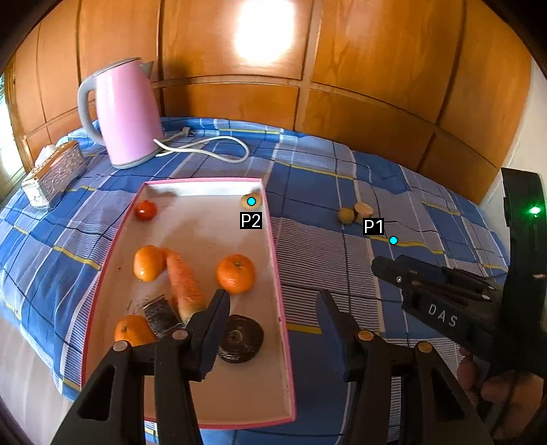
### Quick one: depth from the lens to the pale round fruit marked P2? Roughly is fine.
about 0.28 metres

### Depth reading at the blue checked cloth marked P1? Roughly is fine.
about 0.30 metres

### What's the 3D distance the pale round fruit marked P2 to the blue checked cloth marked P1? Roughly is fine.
about 0.23 metres

